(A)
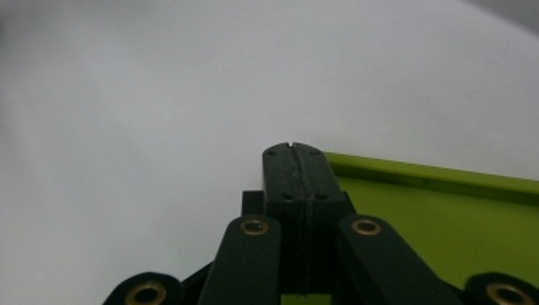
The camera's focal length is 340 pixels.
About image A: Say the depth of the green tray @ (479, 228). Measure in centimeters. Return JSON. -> {"result_cm": 8.8}
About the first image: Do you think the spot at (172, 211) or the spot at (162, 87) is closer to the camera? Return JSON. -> {"result": "spot at (172, 211)"}
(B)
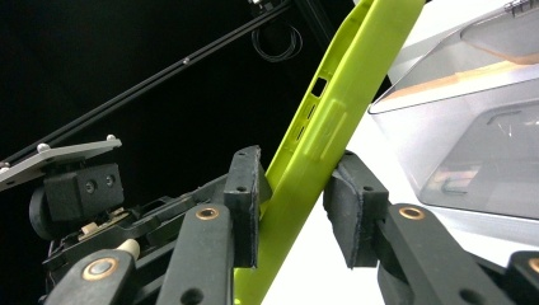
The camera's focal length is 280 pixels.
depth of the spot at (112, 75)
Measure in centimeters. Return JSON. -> {"result_cm": 107.3}
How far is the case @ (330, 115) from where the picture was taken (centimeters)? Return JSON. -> {"result_cm": 8.9}
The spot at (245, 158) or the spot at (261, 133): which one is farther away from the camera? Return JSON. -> {"result": "spot at (261, 133)"}
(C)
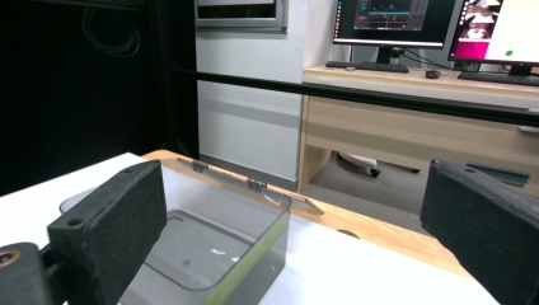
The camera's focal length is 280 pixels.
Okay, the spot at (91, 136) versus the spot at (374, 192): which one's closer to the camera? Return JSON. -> {"result": "spot at (91, 136)"}
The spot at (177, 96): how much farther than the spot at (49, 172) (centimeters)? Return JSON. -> {"result_cm": 31.4}
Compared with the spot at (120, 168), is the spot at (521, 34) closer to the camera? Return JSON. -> {"result": false}
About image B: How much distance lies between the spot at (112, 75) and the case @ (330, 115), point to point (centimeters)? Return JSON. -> {"result_cm": 120.5}
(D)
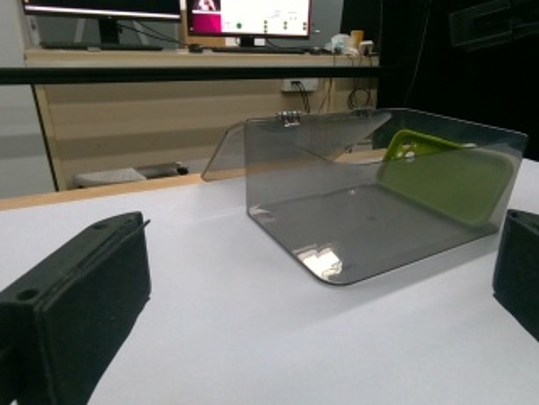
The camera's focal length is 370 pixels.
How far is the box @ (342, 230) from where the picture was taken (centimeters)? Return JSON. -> {"result_cm": 25.3}
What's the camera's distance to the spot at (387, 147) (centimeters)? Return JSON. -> {"result_cm": 47.5}
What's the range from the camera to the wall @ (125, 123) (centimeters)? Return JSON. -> {"result_cm": 136.5}
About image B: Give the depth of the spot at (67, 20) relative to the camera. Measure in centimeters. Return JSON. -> {"result_cm": 101.8}
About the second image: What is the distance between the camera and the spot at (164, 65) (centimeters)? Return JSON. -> {"result_cm": 114.8}
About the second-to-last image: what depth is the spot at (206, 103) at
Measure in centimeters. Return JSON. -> {"result_cm": 184.6}
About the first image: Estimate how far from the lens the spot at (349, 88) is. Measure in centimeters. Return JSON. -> {"result_cm": 13.4}
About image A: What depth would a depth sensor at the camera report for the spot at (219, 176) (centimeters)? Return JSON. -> {"result_cm": 12.9}
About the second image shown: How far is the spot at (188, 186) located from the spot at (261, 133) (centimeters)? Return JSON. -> {"result_cm": 44.1}
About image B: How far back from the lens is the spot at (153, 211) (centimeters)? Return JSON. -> {"result_cm": 19.0}
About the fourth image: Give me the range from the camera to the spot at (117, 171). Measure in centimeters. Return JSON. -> {"result_cm": 141.6}
